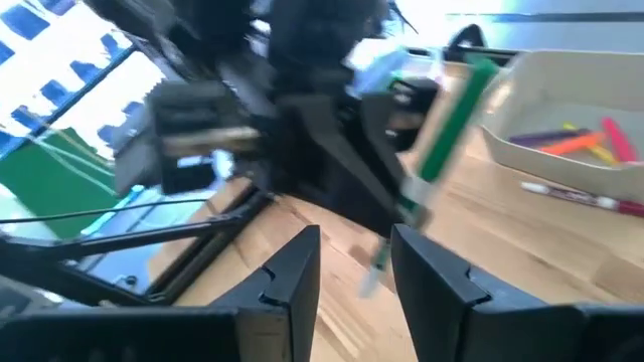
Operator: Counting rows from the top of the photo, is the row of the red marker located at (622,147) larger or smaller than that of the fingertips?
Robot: smaller
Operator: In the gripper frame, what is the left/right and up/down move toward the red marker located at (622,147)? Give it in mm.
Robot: 319 mm to the right, 36 mm down
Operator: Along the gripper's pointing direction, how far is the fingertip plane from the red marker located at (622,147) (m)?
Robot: 0.259 m
